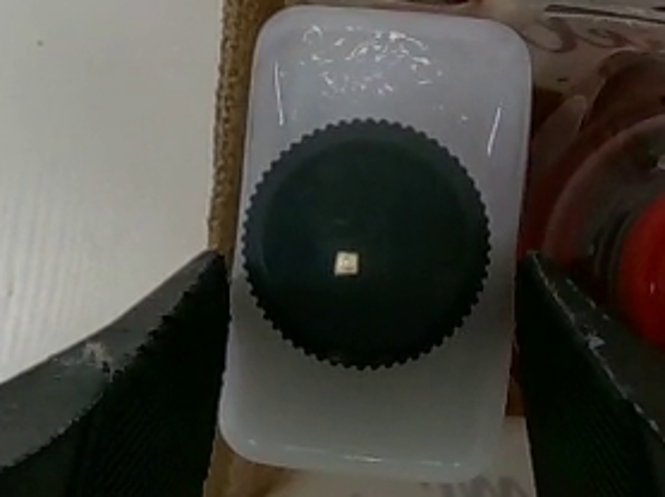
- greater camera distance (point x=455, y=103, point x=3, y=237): point x=3, y=237
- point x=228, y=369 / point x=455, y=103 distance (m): 0.053
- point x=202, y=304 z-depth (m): 0.125
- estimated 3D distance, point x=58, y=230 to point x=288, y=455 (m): 0.195
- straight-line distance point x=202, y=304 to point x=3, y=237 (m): 0.218
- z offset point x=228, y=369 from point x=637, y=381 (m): 0.050
